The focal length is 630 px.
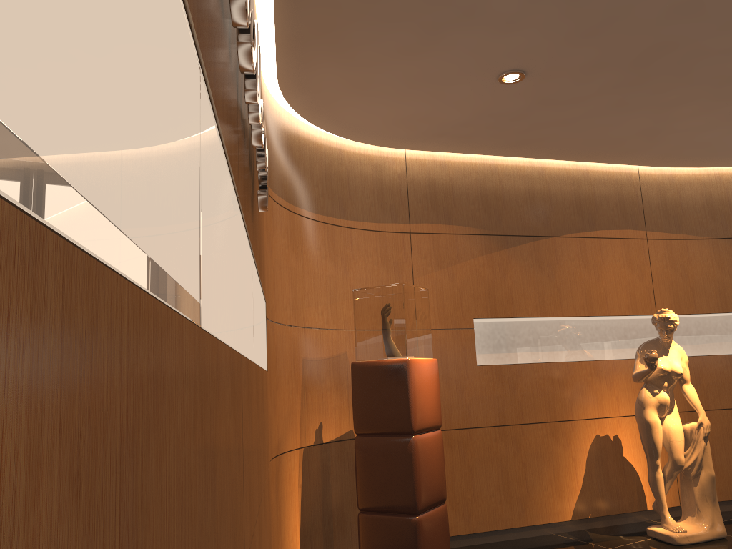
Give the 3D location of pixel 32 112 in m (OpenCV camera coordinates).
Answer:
(-0.16, -0.08, 0.31)

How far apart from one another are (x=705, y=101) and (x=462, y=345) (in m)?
2.65

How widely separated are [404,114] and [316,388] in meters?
2.13

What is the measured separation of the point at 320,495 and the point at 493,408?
5.66ft

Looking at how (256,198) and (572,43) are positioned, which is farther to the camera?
(572,43)

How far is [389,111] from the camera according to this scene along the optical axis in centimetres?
467

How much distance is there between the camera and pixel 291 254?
4.51 meters

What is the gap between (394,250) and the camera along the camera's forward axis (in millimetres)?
5358

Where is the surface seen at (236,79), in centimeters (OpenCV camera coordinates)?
(-34, -52, 168)

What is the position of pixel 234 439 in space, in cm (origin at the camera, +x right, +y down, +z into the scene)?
(-27, 34, 132)

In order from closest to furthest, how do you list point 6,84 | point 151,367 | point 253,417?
point 6,84, point 151,367, point 253,417

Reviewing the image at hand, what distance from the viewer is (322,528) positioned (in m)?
4.46

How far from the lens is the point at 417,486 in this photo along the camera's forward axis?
398 centimetres

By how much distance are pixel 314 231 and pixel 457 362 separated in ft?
5.48

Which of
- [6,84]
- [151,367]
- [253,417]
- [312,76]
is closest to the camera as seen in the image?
[6,84]

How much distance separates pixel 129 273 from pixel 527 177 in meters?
5.74

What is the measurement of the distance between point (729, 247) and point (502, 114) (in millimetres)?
3156

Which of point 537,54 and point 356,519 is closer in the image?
point 537,54

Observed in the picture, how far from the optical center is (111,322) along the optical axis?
42 cm

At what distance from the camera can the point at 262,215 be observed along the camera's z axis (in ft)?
11.6

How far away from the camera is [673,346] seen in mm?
5296

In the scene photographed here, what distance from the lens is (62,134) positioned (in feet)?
1.14

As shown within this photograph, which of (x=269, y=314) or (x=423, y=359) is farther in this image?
(x=423, y=359)
